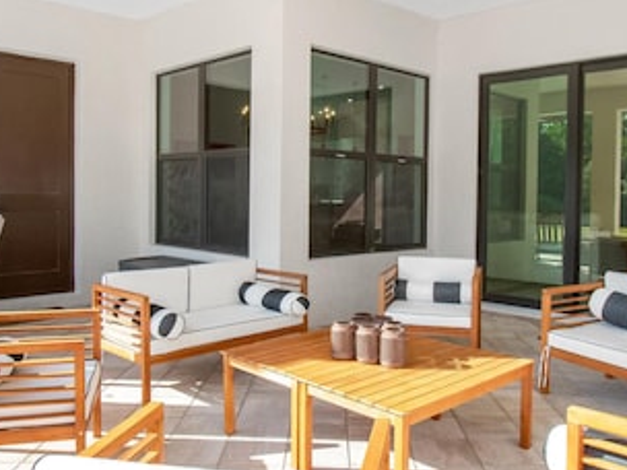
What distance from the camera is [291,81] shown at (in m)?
5.09

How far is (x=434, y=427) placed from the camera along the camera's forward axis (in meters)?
3.28

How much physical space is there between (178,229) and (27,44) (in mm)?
2308

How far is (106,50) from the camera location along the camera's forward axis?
21.5 ft

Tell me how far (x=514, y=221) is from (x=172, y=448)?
4.23m

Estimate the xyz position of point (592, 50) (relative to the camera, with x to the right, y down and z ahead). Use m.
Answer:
(2.56, -1.68, 5.23)

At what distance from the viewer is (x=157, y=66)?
21.4 ft

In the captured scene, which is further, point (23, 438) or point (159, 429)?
point (23, 438)

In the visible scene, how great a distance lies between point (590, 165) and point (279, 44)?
306 centimetres

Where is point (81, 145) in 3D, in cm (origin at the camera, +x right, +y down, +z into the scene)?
(-237, -95, 646)

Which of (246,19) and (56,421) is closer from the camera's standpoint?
(56,421)

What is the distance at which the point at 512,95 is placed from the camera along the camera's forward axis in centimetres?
599

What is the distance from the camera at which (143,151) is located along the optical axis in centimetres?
681

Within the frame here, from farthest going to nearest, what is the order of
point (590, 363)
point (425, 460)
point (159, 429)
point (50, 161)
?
point (50, 161) > point (590, 363) > point (425, 460) > point (159, 429)

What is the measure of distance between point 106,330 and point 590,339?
2894 millimetres

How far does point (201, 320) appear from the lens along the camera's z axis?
3.97m

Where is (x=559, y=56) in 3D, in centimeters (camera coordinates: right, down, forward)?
(234, -169, 546)

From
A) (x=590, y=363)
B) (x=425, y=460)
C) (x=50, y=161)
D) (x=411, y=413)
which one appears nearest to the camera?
(x=411, y=413)

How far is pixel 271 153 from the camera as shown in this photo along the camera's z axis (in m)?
5.19

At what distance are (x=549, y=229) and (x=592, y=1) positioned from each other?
2184 millimetres

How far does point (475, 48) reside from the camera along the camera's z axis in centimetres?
612

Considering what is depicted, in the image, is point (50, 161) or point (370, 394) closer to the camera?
point (370, 394)

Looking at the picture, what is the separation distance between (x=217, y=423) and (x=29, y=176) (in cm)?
397
